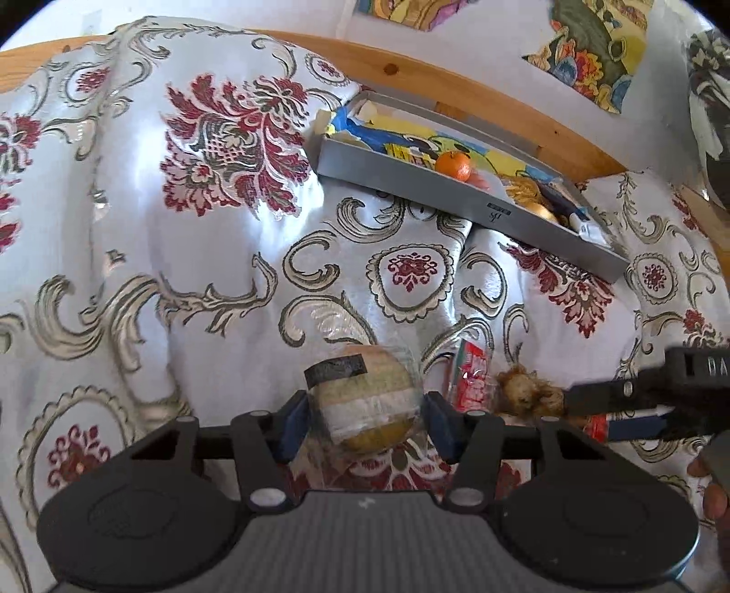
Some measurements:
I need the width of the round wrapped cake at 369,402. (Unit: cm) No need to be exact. 5
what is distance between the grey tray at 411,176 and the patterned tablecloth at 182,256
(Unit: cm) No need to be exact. 19
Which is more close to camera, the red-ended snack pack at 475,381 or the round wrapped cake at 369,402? round wrapped cake
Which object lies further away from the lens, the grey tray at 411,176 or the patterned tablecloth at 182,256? grey tray
